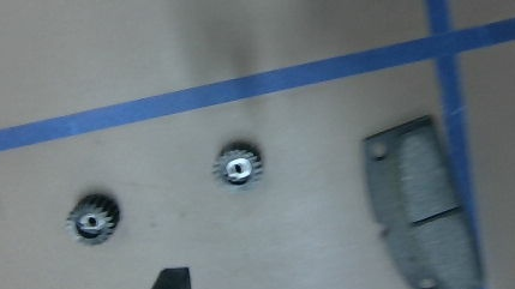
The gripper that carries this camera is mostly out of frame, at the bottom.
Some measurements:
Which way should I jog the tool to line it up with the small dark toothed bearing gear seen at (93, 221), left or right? left
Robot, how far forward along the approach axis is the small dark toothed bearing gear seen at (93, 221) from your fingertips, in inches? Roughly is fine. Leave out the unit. 4
